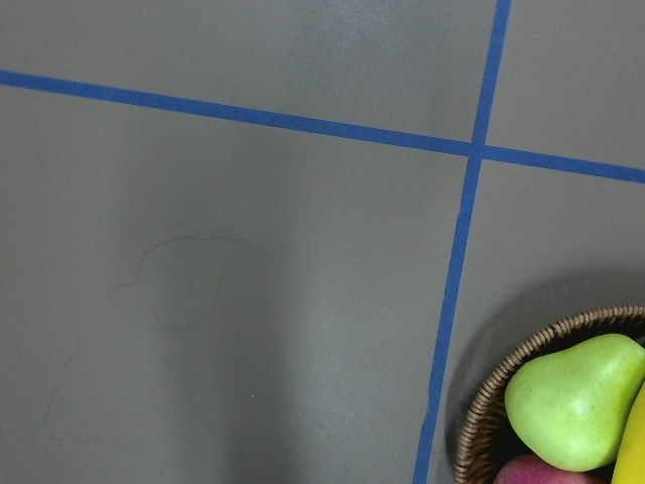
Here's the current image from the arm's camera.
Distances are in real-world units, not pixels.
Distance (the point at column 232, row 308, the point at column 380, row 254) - 11.6 centimetres.
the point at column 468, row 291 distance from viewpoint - 34.2 centimetres.
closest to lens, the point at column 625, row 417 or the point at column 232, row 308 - The point at column 625, row 417.
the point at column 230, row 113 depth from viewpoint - 33.4 centimetres.
